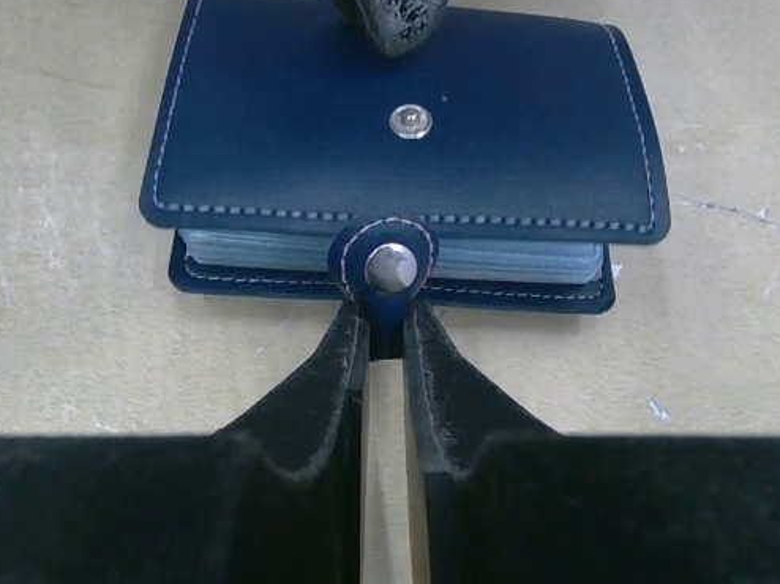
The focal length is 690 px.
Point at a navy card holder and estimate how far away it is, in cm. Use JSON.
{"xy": [471, 147], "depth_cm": 14.3}
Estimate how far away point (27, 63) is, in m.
0.173
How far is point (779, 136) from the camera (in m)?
0.191
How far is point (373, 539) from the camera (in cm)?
16.0
